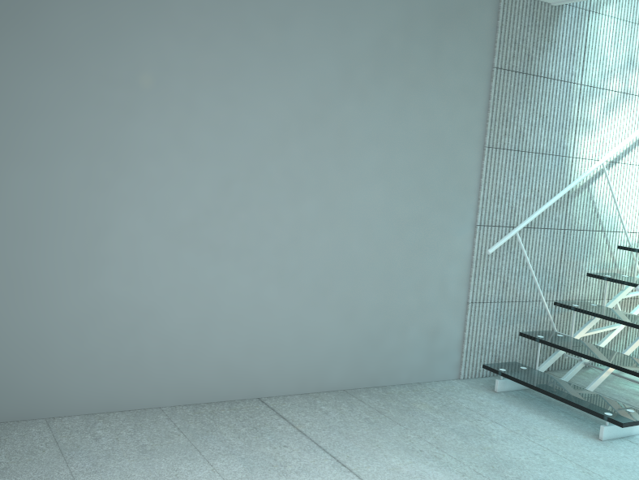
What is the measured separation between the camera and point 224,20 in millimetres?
2876

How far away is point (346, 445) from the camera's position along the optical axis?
278 centimetres

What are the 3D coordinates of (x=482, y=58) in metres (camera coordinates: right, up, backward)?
(0.82, 0.91, -3.57)

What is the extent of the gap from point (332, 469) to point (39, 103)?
167 centimetres

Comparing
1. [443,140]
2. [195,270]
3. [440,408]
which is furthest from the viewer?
[443,140]

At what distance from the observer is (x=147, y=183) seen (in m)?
2.82

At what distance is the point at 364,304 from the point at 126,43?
159cm

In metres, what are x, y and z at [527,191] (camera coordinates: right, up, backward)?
(1.12, 0.26, -3.85)

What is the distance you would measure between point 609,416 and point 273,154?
70.8 inches

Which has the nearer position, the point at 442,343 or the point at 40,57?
the point at 40,57

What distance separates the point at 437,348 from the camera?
3.69 metres

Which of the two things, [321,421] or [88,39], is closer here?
[88,39]

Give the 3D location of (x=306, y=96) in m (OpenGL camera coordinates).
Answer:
(-0.05, 0.63, -3.11)

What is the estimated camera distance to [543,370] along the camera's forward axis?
12.4 ft

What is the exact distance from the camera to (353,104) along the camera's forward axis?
324 cm

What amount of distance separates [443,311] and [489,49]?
1.34 meters

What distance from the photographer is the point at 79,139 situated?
2.67 meters

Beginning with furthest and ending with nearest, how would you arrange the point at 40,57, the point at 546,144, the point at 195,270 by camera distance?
the point at 546,144, the point at 195,270, the point at 40,57

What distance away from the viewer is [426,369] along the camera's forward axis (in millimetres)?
3674

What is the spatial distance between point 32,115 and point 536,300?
2759mm

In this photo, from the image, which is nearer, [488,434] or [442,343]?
[488,434]

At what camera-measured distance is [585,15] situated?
3884mm

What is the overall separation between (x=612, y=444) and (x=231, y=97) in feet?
7.05
